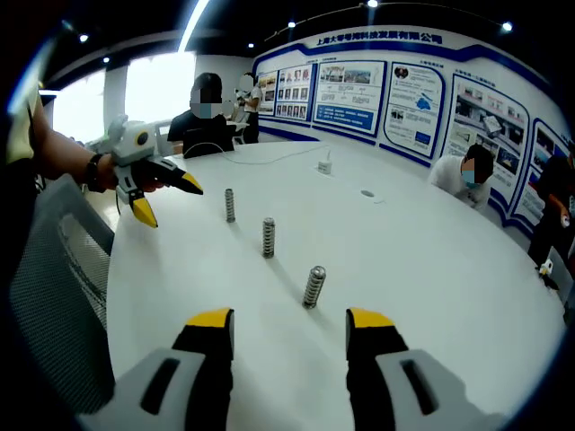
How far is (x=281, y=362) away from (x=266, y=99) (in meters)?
4.584

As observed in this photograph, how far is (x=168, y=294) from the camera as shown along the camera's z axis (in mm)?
179

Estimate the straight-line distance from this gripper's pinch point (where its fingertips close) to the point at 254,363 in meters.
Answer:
0.076

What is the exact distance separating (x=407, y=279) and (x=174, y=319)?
0.309 meters

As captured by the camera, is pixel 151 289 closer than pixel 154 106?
Yes

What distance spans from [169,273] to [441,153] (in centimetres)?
224.3

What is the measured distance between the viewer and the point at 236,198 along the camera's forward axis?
0.391 meters

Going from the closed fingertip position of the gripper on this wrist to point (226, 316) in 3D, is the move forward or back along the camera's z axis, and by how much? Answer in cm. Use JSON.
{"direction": "back", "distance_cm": 3.5}

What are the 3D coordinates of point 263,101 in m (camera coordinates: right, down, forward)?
(-0.628, -2.797, 3.752)

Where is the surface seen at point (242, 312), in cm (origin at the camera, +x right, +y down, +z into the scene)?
(-5.2, 9.6, 18.1)

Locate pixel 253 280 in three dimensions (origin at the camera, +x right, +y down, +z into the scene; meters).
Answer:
(-0.045, 0.071, 0.219)

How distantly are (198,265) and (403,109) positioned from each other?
2339mm

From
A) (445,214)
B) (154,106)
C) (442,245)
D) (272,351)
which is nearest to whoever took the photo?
(272,351)

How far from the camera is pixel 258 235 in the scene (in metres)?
0.294

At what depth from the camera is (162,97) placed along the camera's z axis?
2.777 meters

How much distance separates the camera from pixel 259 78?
3.622 m

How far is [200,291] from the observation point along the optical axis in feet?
0.633

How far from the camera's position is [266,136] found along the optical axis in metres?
4.040

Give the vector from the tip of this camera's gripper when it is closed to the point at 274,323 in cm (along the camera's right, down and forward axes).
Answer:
(-2.1, 4.3, 4.8)

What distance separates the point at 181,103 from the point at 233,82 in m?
1.457

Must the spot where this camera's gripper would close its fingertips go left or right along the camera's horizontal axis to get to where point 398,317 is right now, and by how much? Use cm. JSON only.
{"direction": "right", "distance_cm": 12.7}

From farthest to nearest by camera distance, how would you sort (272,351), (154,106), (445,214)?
(154,106), (445,214), (272,351)

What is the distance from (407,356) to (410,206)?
1.690 ft

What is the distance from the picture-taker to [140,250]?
226 millimetres

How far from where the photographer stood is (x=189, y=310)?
0.169 m

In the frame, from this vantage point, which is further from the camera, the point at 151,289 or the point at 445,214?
the point at 445,214

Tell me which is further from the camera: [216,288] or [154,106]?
[154,106]
